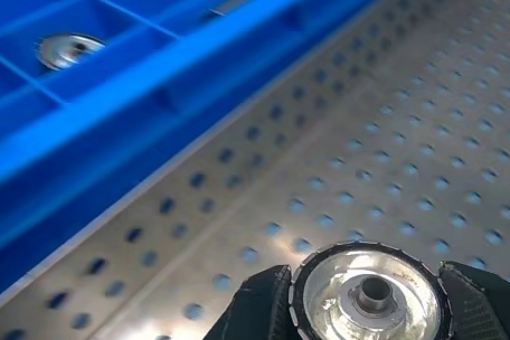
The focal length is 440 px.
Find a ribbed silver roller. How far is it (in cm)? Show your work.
Location: (368, 305)
Edge pixels: (297, 332), (449, 329)
Span in pixels = √((449 - 297)² + (332 - 329)²) = 152 px
Real span ≈ 3.0 cm
Distance = focal length × real span / span in pixels = 440 × 3.0 / 152 = 8.7 cm
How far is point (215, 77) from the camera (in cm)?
19.8
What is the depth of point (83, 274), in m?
0.167
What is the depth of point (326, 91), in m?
0.242
